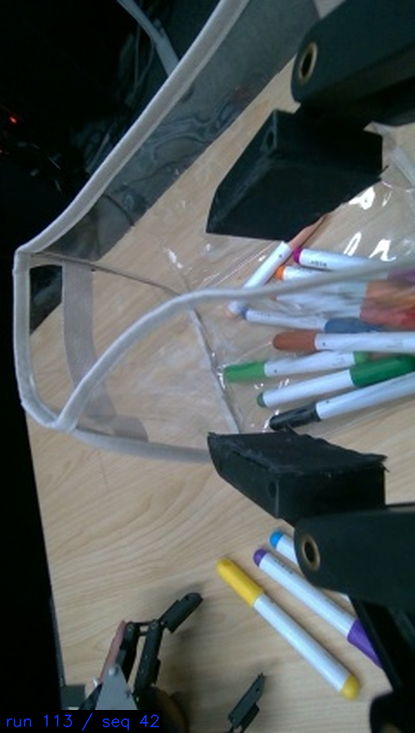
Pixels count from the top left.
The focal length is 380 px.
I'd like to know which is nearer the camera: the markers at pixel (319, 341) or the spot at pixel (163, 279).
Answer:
That's the markers at pixel (319, 341).
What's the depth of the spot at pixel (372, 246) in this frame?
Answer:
Roughly 31.8 cm from the viewpoint.
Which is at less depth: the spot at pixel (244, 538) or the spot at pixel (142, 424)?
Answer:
The spot at pixel (142, 424) is nearer the lens.
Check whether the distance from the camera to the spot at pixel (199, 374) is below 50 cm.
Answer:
yes
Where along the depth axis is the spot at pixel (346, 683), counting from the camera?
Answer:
Estimated at 26.8 cm.
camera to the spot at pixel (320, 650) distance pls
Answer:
Its depth is about 28.4 cm.
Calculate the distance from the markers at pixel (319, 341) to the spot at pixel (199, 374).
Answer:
14.0 cm
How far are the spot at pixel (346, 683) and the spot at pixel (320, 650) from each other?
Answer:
It's about 2.4 cm.
